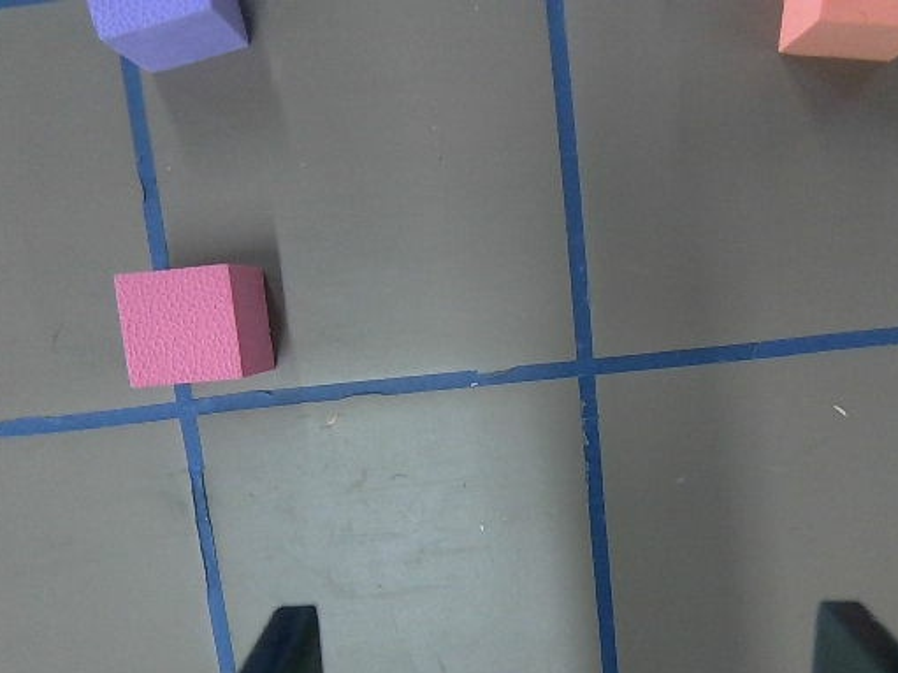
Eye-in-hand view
The lateral and vertical move bringing the gripper in line with the purple block near (160,34) is 7.6in to the left and 6.9in up.
The lateral and vertical move bringing the gripper in line with the orange block near (874,30) is 6.4in to the right and 6.9in up.
The lateral and vertical move bringing the gripper in line with the pinkish-red block near (195,320) is 7.0in to the left and 1.3in up.
Projected onto the approach axis, the distance from the fingertips to the purple block near (160,34) comes to 11.5in.
